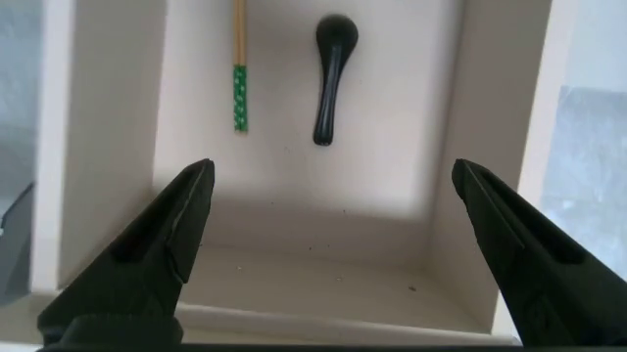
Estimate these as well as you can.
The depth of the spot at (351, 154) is 33cm.
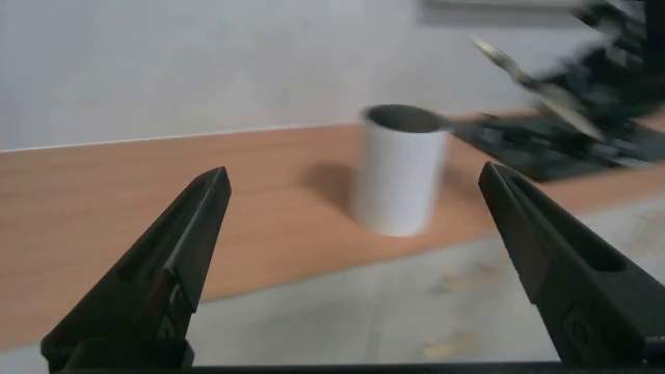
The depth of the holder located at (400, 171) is 54cm.
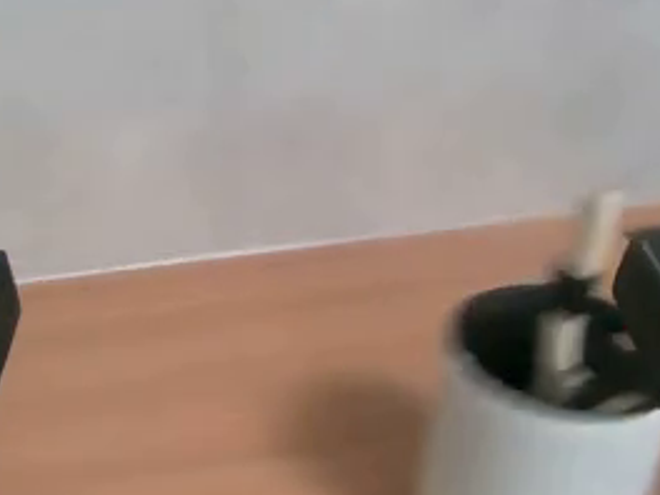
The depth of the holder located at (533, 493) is 49cm.
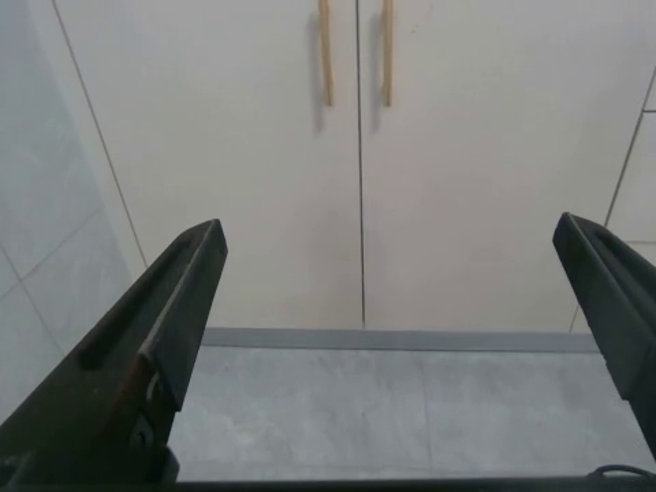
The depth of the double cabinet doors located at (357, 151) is 68cm.
